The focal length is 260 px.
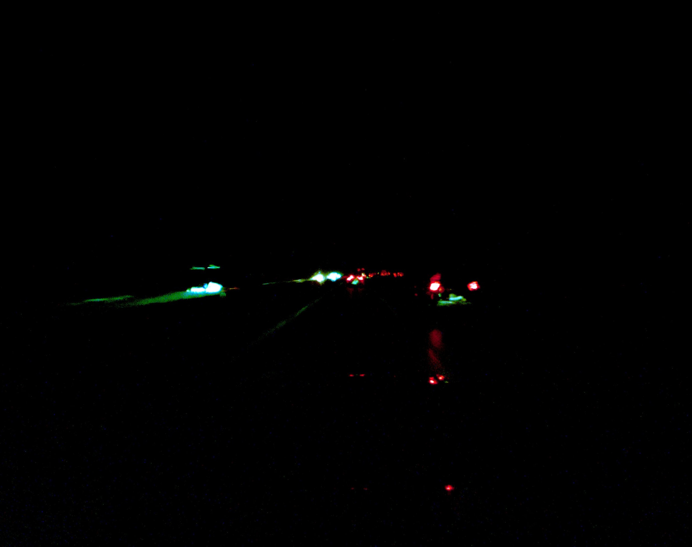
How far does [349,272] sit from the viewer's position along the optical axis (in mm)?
28834

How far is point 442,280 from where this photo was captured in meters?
8.44

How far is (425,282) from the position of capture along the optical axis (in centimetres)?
1071

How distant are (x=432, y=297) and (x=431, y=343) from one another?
2896 mm

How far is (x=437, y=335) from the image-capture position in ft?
21.2

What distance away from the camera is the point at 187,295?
822 cm

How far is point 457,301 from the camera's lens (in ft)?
26.7

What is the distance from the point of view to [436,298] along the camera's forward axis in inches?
333

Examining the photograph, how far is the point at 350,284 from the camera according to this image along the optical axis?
28.9 m

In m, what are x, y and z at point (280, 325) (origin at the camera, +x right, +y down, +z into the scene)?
(-2.16, 1.63, 7.94)

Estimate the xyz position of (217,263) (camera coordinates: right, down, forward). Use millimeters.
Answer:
(-16258, -1058, 31612)

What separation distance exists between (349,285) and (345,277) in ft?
3.18

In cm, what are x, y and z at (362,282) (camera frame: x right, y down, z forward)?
(134, 121, 2891)

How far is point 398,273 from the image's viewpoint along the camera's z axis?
72390mm
